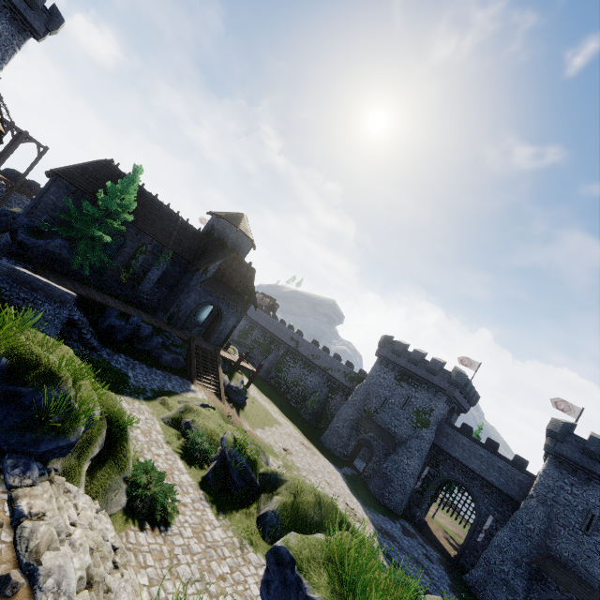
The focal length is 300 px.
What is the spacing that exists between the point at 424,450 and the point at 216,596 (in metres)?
32.4

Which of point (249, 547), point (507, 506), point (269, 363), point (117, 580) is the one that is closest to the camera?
point (117, 580)

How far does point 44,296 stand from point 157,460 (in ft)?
37.6

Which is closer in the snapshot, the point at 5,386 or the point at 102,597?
the point at 102,597

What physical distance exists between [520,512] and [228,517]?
29974mm

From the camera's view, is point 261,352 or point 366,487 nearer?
point 366,487

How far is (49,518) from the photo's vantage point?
532 centimetres

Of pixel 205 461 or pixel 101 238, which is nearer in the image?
pixel 205 461

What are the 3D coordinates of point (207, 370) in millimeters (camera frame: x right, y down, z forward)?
(-8046, 6168, 26141)

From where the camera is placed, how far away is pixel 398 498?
32875 millimetres

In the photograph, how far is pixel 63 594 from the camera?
14.0 feet

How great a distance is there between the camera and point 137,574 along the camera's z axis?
6.94 metres

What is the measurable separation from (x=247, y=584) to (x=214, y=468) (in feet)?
15.9

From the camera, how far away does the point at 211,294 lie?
29344mm

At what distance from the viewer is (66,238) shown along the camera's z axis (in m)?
21.1

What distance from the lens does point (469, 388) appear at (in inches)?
1439

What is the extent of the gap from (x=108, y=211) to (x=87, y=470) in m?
19.9

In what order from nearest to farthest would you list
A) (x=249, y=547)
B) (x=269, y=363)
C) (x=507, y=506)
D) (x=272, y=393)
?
1. (x=249, y=547)
2. (x=507, y=506)
3. (x=272, y=393)
4. (x=269, y=363)

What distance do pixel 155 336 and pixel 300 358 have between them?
33.4m

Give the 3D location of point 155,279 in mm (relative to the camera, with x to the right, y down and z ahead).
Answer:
(-13655, -1900, 28281)

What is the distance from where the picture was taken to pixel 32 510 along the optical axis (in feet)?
16.6

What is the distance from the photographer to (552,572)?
24203 millimetres

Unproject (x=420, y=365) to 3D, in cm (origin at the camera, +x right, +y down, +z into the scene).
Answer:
(1520, 822, 3784)
